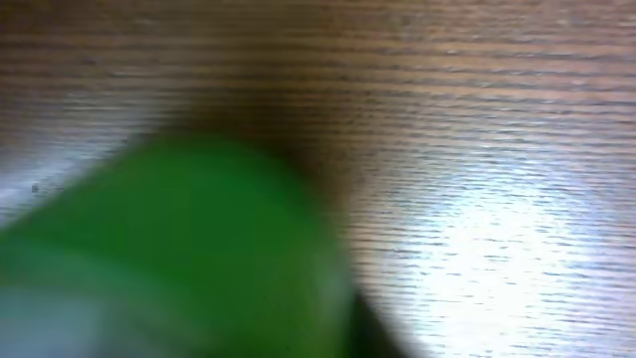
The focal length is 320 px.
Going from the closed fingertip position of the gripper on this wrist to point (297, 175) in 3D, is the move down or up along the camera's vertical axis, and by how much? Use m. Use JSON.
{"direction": "up", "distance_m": 0.035}

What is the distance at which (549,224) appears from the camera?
85 millimetres

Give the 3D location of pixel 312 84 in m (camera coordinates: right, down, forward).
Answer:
(-0.001, -0.022, 0.076)

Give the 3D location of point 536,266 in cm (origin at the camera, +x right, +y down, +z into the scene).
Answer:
(6.2, 2.5, 9.0)

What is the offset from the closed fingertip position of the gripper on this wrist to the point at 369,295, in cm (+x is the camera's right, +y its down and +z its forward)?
(1.7, 0.1, 0.3)

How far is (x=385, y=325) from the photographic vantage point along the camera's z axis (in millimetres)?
102

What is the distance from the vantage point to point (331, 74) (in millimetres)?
75

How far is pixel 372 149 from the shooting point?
0.264ft

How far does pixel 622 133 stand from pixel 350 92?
64 mm

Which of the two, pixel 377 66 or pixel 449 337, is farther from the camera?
pixel 449 337

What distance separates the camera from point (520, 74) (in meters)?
0.071

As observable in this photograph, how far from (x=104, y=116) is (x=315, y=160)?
0.055m

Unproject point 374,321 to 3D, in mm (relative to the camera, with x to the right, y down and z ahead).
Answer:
(19, 45, 102)

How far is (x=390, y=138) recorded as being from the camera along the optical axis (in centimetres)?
7.9

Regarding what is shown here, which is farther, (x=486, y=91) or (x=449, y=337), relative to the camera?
(x=449, y=337)

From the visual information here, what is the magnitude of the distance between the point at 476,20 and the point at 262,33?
0.046 meters

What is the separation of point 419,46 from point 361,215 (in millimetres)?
44

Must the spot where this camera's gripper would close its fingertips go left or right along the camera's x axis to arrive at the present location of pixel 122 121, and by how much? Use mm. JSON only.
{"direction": "left", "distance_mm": 49}

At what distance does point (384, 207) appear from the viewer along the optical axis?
86 millimetres

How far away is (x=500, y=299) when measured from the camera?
0.095m

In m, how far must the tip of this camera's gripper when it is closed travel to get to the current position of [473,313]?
0.049

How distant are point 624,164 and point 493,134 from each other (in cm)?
3.3

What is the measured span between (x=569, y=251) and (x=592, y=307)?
0.023m

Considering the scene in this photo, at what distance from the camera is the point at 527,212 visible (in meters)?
0.084

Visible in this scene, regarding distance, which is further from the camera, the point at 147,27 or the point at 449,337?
the point at 449,337
